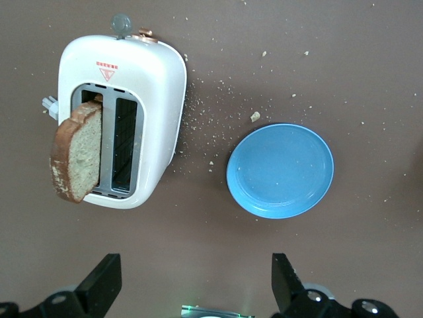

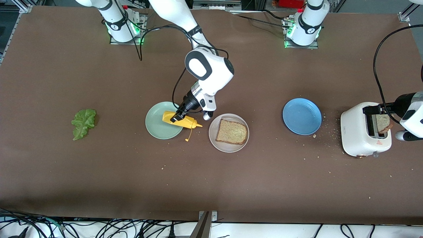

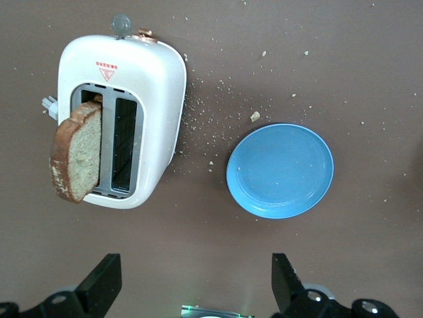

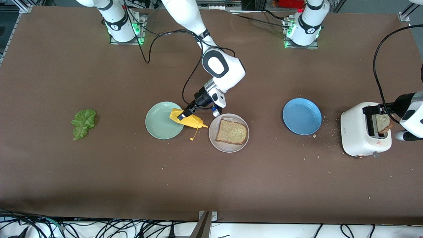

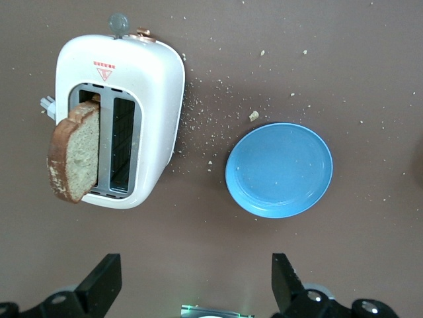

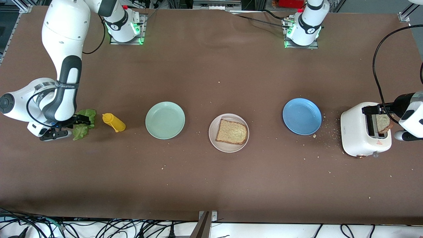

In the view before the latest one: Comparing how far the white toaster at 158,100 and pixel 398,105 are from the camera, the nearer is the white toaster at 158,100.
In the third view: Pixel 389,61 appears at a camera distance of 413 millimeters.
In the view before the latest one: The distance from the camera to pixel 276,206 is 525 millimeters.
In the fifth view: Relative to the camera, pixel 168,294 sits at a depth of 661 millimeters.
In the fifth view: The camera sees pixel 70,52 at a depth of 279 millimeters.
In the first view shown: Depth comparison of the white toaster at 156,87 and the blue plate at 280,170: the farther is the blue plate.
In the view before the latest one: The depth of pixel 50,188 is 545 millimeters.
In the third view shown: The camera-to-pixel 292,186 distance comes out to 508 millimeters.
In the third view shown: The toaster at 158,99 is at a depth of 301 millimeters.
